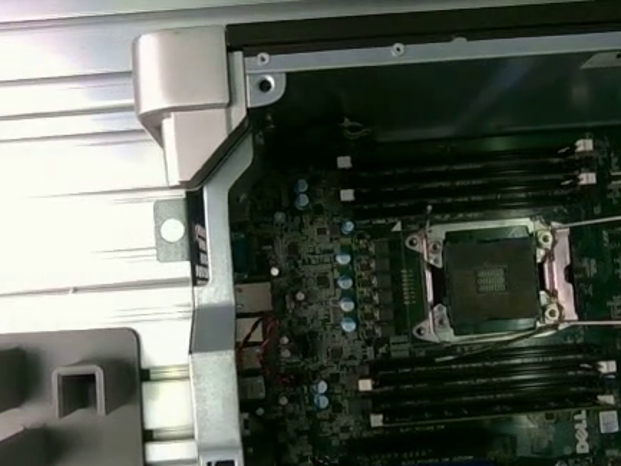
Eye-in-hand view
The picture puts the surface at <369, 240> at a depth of 36 cm.
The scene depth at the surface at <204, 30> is 21 cm.
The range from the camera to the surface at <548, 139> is 37 cm.
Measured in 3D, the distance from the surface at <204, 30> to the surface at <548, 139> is 24 cm.
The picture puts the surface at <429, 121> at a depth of 33 cm.
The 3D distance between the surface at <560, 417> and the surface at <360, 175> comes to 20 cm.
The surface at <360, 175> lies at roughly 35 cm from the camera.
